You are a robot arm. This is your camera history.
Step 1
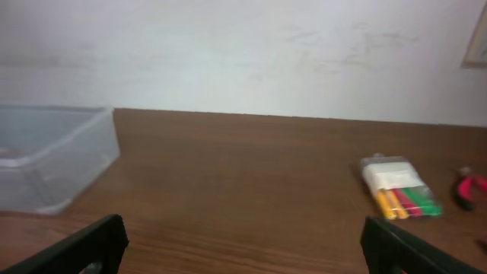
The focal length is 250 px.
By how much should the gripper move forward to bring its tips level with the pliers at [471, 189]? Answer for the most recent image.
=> 23 centimeters
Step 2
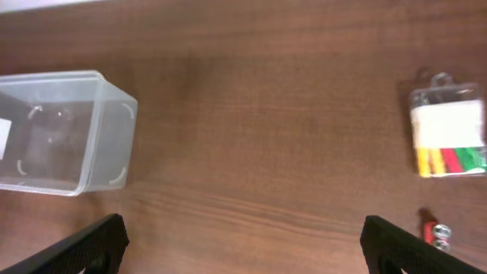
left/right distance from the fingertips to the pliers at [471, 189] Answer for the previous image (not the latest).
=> right 34 centimeters
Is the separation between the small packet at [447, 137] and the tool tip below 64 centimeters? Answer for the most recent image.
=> yes
